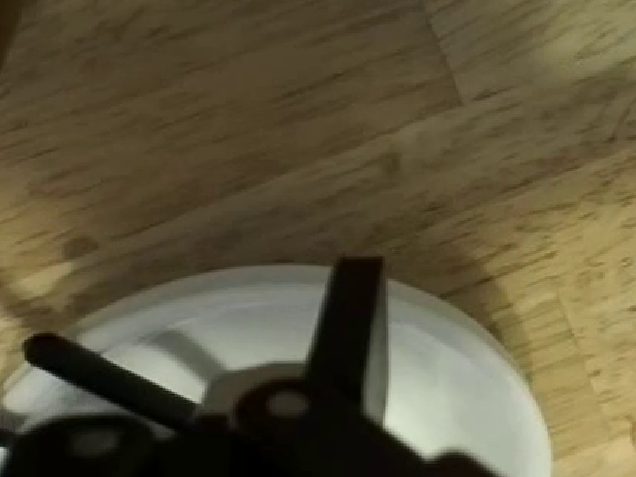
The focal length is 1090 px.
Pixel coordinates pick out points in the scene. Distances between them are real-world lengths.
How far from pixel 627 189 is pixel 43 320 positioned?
0.15m

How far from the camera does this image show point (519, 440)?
0.28 meters

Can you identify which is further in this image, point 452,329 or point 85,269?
point 85,269

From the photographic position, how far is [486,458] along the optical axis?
29.1cm

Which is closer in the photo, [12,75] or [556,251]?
[12,75]

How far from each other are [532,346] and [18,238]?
140 mm

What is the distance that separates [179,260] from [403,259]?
5.7 cm

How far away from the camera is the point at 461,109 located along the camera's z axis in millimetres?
261

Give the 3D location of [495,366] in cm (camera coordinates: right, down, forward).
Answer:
(4.2, 3.0, 25.8)

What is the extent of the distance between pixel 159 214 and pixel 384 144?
0.185ft

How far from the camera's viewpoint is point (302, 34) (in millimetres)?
246

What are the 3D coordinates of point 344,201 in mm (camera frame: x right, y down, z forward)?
(7, -9, 273)

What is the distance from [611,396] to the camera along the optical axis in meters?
0.32

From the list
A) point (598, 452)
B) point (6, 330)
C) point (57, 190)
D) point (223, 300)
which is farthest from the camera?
point (598, 452)

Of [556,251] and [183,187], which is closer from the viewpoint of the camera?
[183,187]

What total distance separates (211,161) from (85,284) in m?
0.05

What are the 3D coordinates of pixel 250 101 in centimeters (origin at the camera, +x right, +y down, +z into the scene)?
(-1.5, -3.2, 25.5)

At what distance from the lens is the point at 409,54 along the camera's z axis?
0.25 metres

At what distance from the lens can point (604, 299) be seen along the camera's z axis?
0.982 feet

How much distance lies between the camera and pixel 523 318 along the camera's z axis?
30.1 cm

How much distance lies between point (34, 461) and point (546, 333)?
214 millimetres

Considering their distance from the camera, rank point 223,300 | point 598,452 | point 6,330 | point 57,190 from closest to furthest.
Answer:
1. point 223,300
2. point 57,190
3. point 6,330
4. point 598,452

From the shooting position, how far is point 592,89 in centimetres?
26.1
